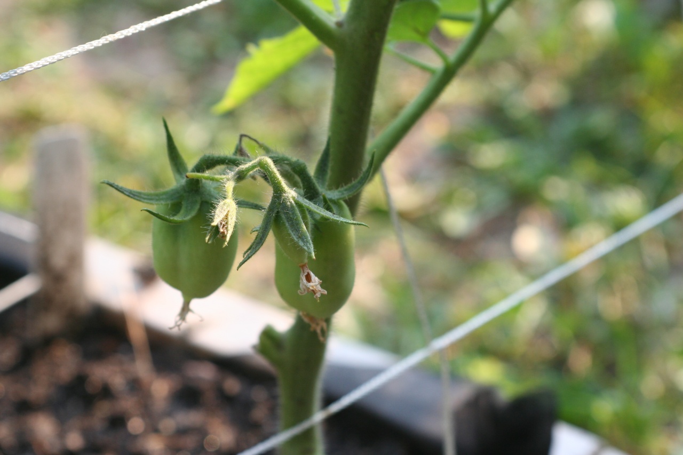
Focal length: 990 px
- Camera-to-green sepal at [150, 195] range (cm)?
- 30.9 cm
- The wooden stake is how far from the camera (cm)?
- 68.7 cm
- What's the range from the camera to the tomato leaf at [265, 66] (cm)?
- 42.3 cm
